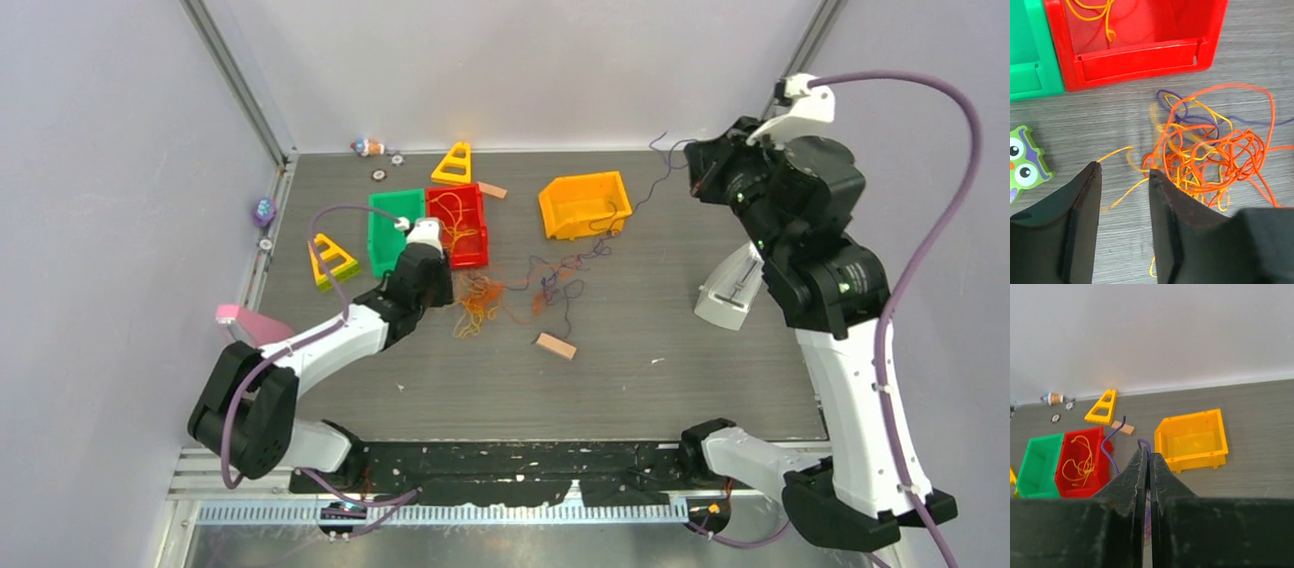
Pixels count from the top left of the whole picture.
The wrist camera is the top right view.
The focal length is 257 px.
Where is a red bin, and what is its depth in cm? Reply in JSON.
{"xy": [1139, 60], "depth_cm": 19.2}
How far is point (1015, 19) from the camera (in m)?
0.22
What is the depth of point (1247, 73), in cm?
24.7
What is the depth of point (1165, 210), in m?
0.09
